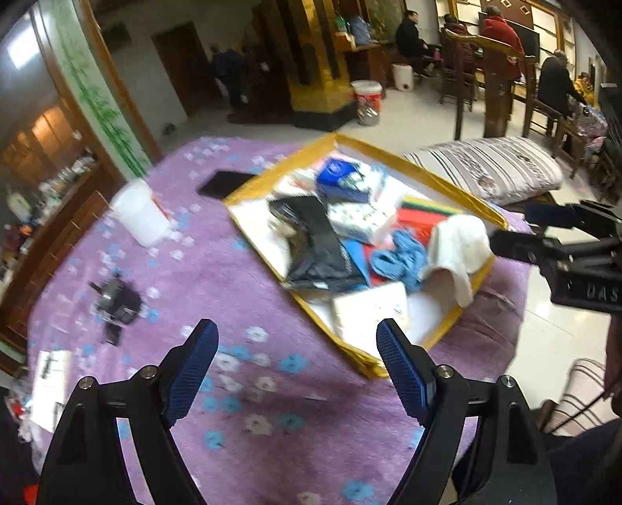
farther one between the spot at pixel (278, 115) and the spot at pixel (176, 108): spot at pixel (176, 108)
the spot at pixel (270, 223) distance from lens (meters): 0.34
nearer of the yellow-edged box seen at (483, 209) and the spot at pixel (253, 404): spot at pixel (253, 404)
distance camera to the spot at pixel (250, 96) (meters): 2.78
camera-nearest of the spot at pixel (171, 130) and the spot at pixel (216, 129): spot at pixel (216, 129)
